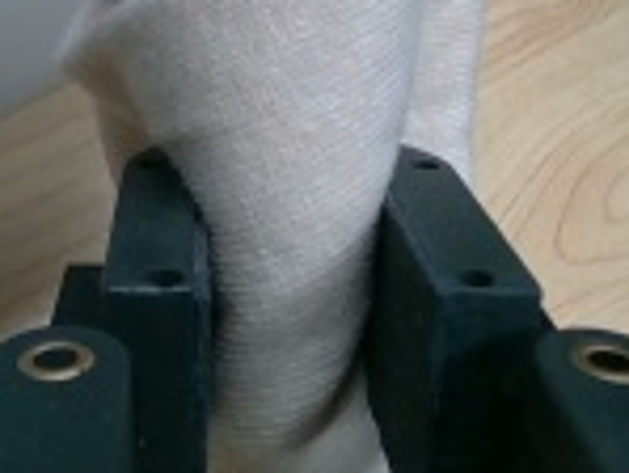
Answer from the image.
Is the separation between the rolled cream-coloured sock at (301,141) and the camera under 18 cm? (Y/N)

Y

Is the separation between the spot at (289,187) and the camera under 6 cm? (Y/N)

N

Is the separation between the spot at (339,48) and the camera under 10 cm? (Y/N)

Y

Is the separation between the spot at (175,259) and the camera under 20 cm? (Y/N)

Y

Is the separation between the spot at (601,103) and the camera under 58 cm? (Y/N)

Y

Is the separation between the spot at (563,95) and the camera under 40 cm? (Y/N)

Y

